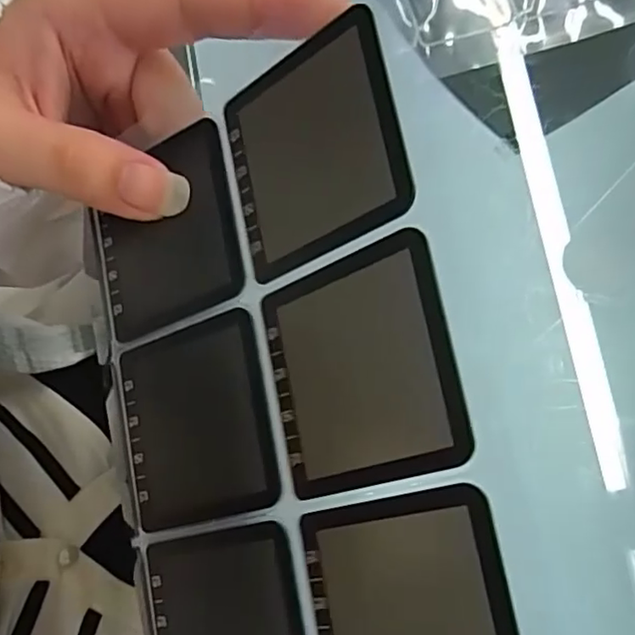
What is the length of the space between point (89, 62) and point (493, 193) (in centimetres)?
19.3

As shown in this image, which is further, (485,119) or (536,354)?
(485,119)

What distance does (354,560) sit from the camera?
5.38 inches

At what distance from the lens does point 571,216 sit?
491 millimetres

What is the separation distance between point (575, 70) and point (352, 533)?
0.289m

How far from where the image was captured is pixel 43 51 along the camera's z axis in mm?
188

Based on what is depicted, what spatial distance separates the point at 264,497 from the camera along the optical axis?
0.153m

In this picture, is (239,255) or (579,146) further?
(579,146)

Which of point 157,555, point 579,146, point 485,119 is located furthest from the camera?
point 579,146

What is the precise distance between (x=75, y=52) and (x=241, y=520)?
146mm

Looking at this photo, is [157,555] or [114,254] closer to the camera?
[157,555]

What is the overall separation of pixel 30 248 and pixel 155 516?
0.141m

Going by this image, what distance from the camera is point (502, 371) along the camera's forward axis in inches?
11.47

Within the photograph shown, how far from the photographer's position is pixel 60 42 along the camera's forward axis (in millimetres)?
190

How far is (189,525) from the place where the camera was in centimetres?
16.2

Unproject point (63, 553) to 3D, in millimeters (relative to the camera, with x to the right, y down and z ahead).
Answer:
(-137, 127, 304)

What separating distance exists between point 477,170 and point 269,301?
191mm

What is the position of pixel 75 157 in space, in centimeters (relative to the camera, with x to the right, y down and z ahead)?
(-6.9, -4.4, 18.0)

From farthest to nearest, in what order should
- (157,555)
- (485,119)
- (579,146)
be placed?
(579,146) → (485,119) → (157,555)

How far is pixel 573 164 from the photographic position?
468 millimetres

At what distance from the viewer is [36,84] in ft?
0.632

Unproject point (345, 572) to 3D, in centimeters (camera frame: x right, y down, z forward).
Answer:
(0.7, 6.2, 13.7)

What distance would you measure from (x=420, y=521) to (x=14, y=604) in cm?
26.0
